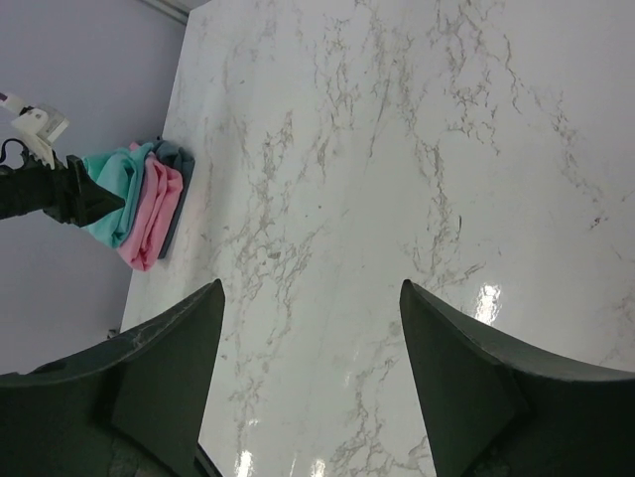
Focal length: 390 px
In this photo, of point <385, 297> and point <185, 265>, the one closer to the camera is point <385, 297>.
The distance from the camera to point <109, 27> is seventy-six centimetres.
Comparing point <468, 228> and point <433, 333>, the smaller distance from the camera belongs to point <433, 333>.
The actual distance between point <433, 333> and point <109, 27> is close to ninety centimetres.
